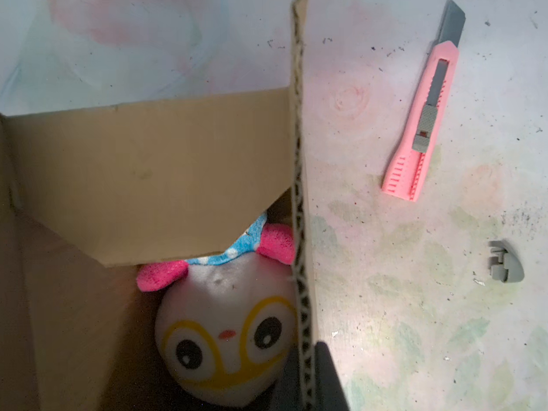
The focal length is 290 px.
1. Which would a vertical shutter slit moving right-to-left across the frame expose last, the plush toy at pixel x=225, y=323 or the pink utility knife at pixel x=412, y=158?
The plush toy.
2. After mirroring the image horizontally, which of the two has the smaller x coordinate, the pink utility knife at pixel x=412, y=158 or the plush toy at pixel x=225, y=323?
The pink utility knife.
